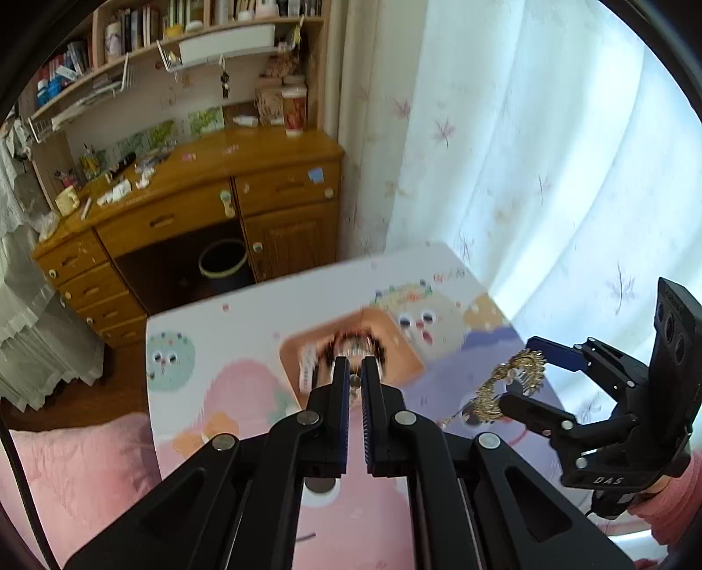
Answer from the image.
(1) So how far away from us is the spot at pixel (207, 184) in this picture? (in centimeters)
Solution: Roughly 64.6 cm
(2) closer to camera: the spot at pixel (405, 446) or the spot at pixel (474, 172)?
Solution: The spot at pixel (405, 446)
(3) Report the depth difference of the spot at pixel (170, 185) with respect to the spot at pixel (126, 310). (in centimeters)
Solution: Roughly -22.0 cm
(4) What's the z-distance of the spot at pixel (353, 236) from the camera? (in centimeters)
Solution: Roughly 91.3 cm
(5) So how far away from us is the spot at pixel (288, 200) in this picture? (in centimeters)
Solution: Roughly 81.0 cm
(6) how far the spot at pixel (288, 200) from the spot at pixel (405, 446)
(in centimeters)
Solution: Roughly 84.7 cm
